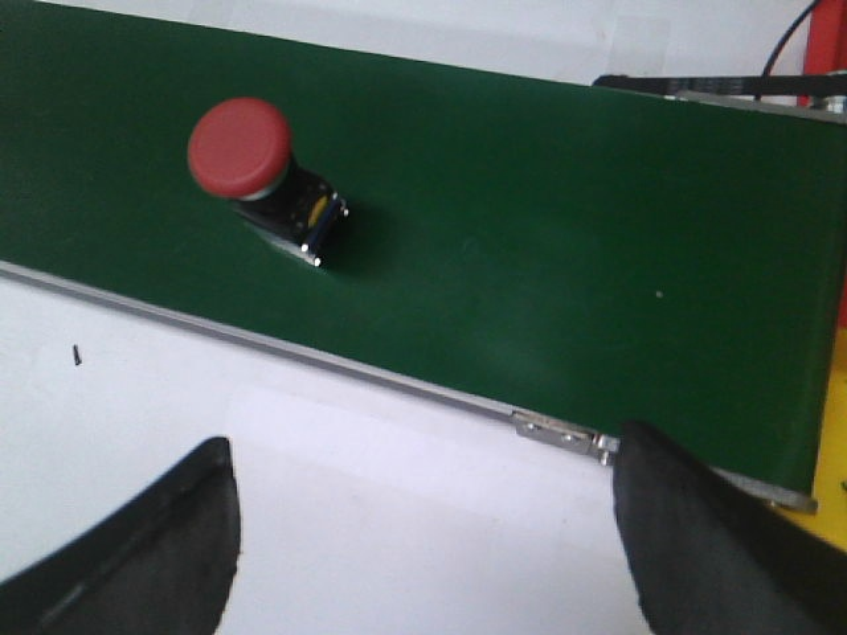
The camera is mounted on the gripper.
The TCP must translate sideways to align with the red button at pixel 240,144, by seven centimetres to the left.
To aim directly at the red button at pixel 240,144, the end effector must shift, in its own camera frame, up.
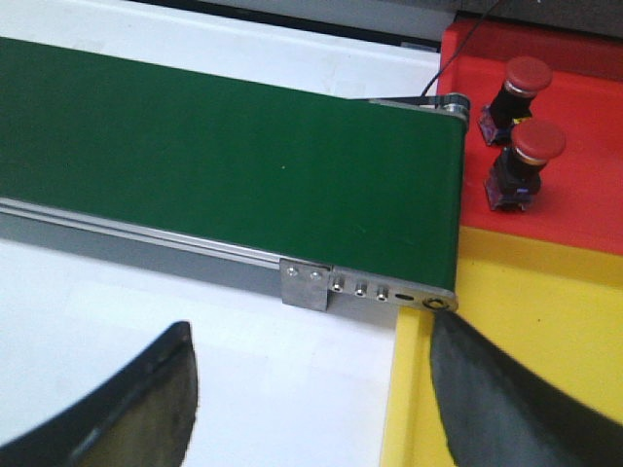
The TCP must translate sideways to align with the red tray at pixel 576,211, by twenty-two centimetres to the right.
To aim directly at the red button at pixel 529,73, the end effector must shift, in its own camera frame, up.
